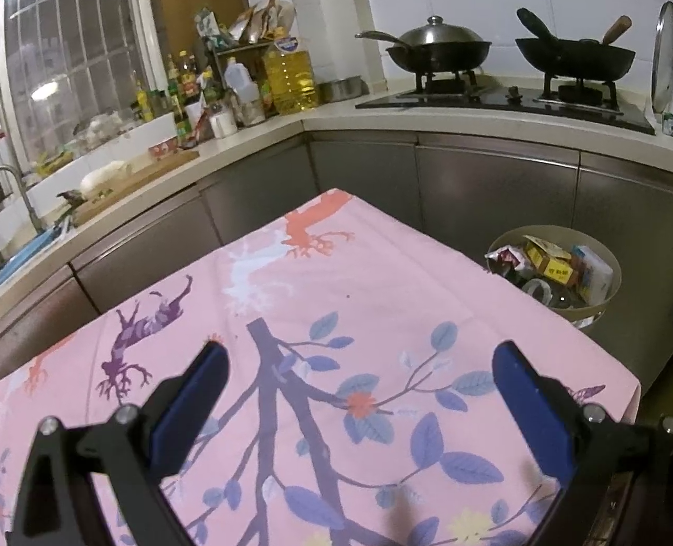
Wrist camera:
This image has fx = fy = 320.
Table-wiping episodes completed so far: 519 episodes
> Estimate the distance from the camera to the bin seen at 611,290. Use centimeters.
about 33.2 cm
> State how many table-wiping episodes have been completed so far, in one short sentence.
So far, 519 table-wiping episodes have been completed.
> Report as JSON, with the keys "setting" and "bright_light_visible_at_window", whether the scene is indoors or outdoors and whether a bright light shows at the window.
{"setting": "indoors", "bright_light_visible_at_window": true}
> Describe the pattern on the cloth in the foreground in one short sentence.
It has leafy branches, flowers and antlered deer printed on a pink background.
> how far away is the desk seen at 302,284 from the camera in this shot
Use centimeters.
about 43.4 cm
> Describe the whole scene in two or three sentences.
This is a kitchen with a cloth-covered table in the foreground and a counter running along the walls behind it. Two pans sit on a black gas stove, and bottles and other items crowd the corner near a barred window. A full waste bin stands beside the table, and two dark gripper fingers reach in from the bottom of the view.
